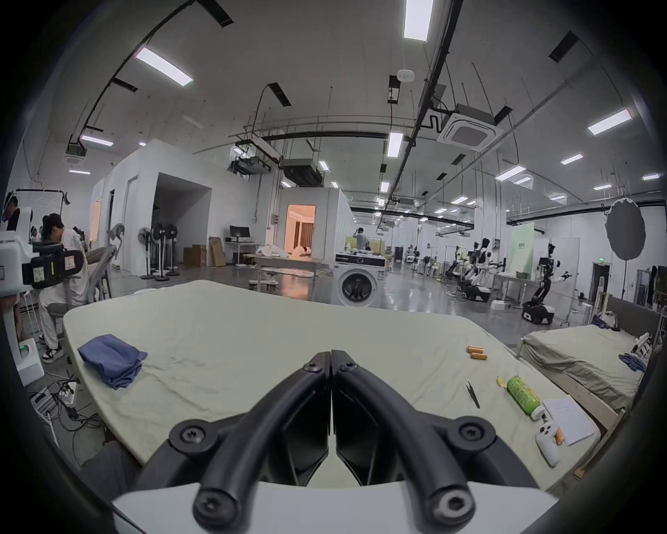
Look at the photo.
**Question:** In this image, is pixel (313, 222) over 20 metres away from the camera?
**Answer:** no

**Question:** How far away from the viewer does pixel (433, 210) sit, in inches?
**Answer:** 324.8 inches from the camera.

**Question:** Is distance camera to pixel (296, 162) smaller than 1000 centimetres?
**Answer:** yes

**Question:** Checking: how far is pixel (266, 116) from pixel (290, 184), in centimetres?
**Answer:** Somewhere around 291.3 centimetres.

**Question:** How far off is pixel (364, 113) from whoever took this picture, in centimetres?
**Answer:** That's 497.4 centimetres.

